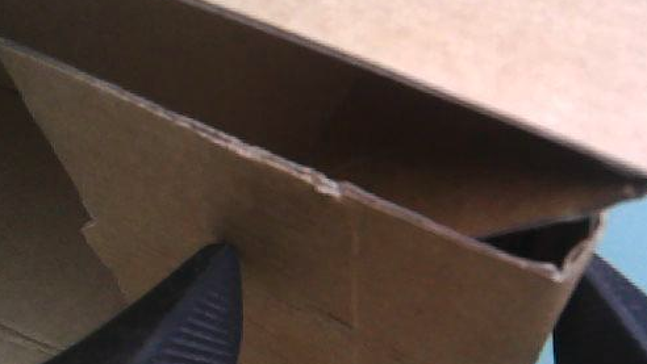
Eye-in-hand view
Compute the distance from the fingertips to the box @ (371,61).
Around 55 mm, I'd say.
